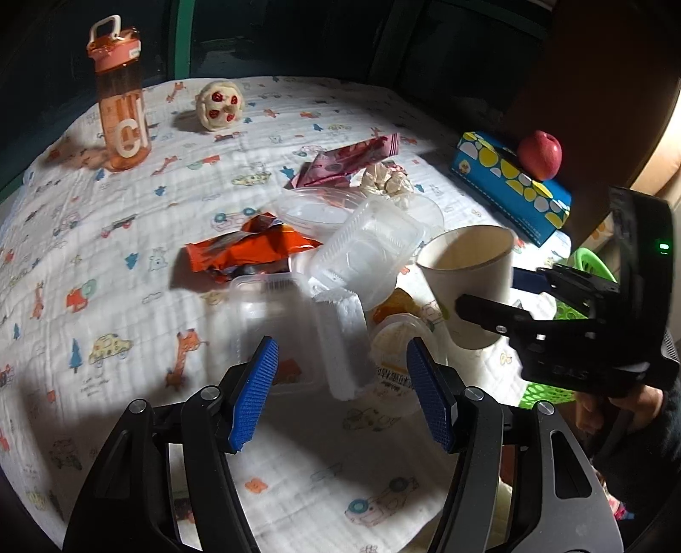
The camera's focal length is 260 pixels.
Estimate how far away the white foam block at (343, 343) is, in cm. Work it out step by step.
True size ≈ 2.9 cm
Endpoints: (320, 348), (368, 338)
Size in pixels = sqrt((368 - 320)^2 + (348 - 338)^2) = 49 px
Distance from the camera = focal length * true size / size in pixels = 260 * 2.9 / 49 = 15.4 cm
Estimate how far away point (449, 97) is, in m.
0.59
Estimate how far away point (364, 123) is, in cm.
46.6
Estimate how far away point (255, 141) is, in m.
0.34
